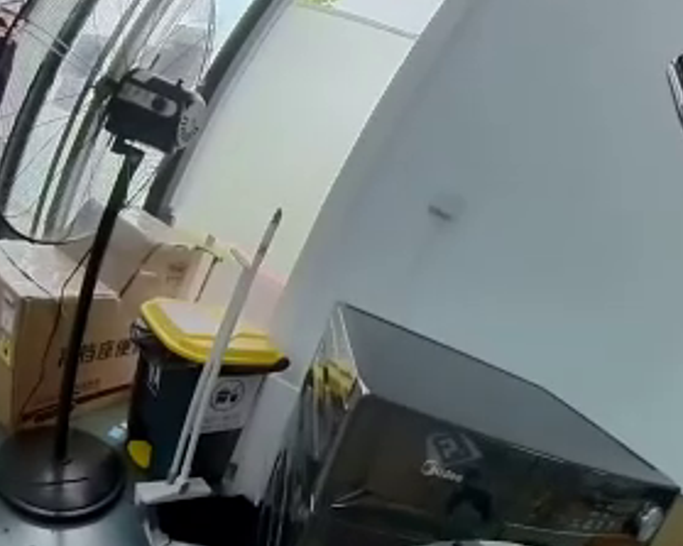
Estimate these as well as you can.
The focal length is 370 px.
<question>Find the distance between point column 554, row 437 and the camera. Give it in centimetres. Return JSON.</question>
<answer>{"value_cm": 40.9}</answer>
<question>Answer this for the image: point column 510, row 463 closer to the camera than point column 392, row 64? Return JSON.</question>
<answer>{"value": true}</answer>
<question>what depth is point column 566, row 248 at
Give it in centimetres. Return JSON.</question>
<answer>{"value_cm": 111.6}</answer>
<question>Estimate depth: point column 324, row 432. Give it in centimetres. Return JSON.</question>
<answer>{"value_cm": 39.2}</answer>
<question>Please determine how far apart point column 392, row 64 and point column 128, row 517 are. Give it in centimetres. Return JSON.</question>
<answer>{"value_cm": 202.0}</answer>
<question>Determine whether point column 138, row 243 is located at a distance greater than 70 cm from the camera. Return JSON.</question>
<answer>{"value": true}</answer>
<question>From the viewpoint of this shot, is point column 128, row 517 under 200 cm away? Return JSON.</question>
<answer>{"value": true}</answer>
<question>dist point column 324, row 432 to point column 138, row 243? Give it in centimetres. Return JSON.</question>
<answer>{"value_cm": 129.9}</answer>
